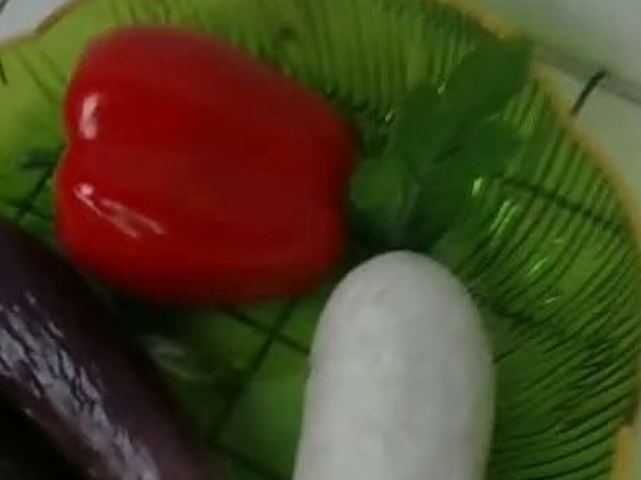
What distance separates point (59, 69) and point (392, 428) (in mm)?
164

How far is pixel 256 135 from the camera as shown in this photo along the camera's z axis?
39.8 cm

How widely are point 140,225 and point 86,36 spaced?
0.086 meters

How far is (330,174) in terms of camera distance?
40.8 centimetres

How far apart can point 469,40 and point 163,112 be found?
9.2 cm

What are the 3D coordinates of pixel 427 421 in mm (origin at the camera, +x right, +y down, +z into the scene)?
(27, 46, 370)

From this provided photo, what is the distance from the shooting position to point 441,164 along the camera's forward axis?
41.7cm

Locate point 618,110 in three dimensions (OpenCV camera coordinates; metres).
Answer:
(0.092, -0.040, 0.467)

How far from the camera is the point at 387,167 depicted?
415 mm

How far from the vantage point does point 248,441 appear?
1.397ft

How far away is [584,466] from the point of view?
39.2 cm

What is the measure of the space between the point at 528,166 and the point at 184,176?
0.321 feet

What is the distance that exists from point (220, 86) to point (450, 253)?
0.082m

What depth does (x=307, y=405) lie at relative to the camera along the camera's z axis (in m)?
0.394

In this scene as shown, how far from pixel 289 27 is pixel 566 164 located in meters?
0.092

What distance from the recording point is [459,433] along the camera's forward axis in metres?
0.370

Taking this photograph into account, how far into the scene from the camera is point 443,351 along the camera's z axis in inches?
14.79

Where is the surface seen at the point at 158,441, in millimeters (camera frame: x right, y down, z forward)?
(-44, 55, 400)
